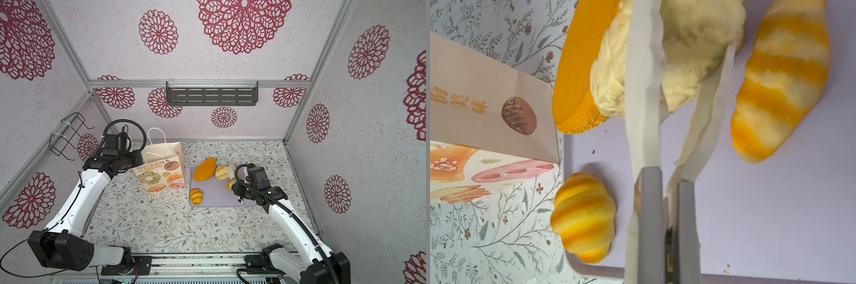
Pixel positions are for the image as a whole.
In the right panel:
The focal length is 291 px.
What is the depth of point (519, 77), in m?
0.35
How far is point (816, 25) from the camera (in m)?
0.20
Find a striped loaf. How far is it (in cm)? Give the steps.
Location: (783, 67)
Endpoints: (747, 60), (825, 83)
Size in pixels = √((825 - 747)² + (83 - 60)²) = 81 px
Physical size ≈ 5.7 cm
Depth = focal length × physical size / size in pixels = 291 × 5.7 / 81 = 20.5 cm
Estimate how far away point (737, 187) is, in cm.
24.9
